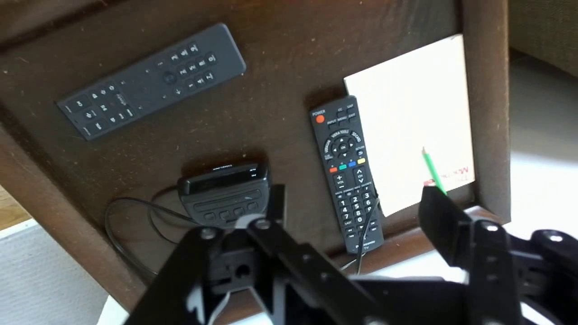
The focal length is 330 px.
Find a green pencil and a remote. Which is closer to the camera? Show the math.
Green pencil: pixel (424, 152), depth ≈ 38.6 cm
Remote: pixel (199, 62), depth ≈ 30.7 cm
Compare the depths: 30.7 < 38.6
Answer: remote
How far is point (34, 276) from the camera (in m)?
1.165
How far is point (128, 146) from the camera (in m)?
0.347
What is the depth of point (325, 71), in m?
0.337
